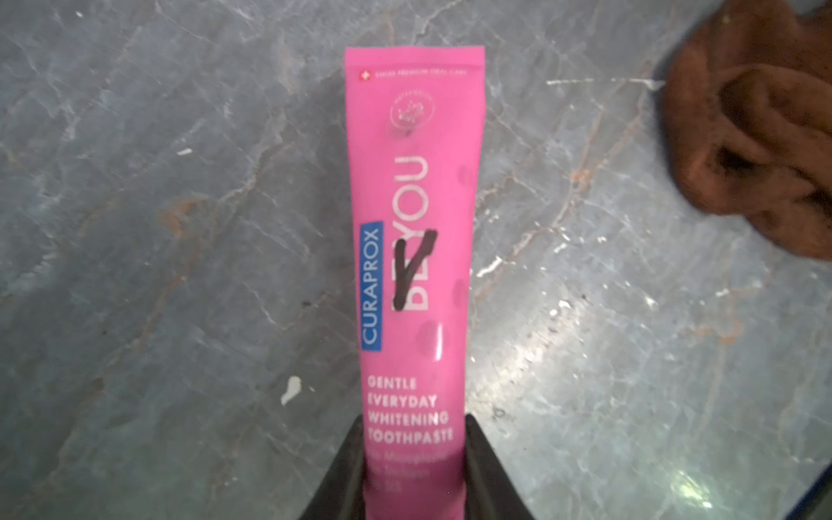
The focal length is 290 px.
Input: What's the along-axis gap between the gripper tips and the pink toothpaste tube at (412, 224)? Answer in a sentence.
Output: To be level with the pink toothpaste tube, the gripper must still advance 1.2 cm.
Input: Gripper aimed at the pink toothpaste tube, within 2.8 cm? Write 1 for yes and 0 for no.
Output: 0
